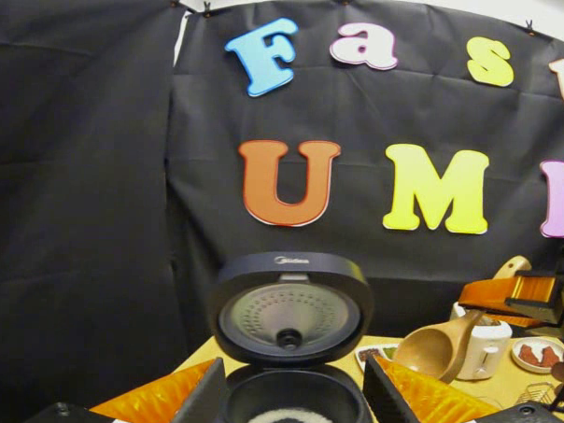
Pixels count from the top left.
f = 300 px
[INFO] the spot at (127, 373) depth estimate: 78.5 cm
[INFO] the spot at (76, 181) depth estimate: 69.5 cm
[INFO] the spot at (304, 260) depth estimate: 31.9 cm
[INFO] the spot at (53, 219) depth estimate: 63.9 cm
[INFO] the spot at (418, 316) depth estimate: 79.3 cm
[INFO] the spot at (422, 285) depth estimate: 79.6 cm
